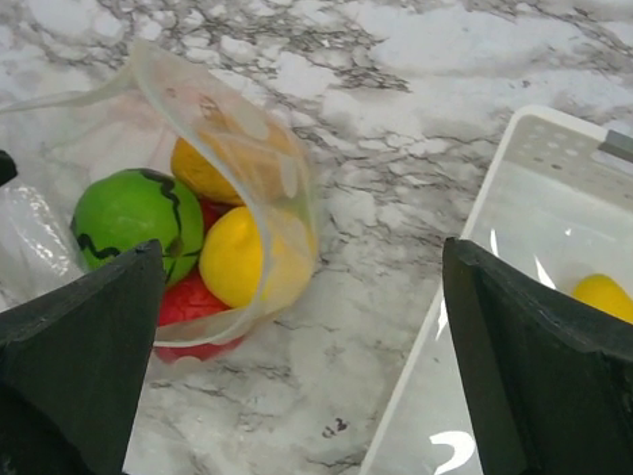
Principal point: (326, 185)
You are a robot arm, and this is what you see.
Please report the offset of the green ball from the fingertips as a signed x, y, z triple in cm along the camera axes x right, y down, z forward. (-10.6, -0.6, 15.9)
